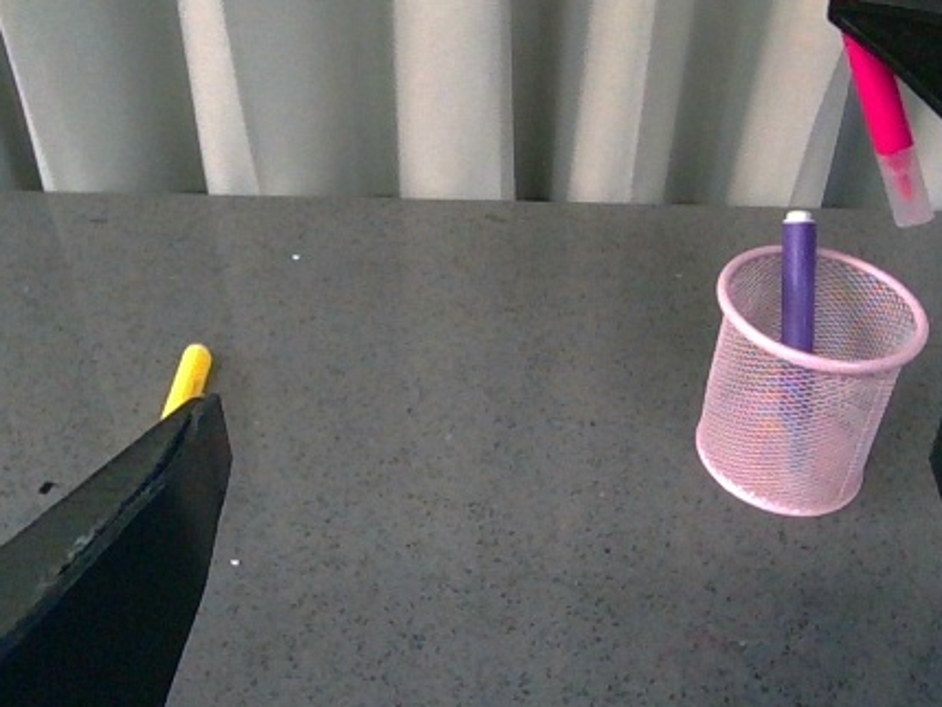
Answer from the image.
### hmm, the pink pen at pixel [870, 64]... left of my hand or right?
I'd say right.

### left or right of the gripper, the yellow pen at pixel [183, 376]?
Looks like left.

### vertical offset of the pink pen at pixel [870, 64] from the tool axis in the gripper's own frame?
Move the gripper 35 mm down.

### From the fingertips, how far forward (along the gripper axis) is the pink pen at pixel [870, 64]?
Estimated 232 mm.

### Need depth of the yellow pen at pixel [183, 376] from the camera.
Depth: 462 mm.

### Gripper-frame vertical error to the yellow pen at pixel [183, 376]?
Go 223 mm down.

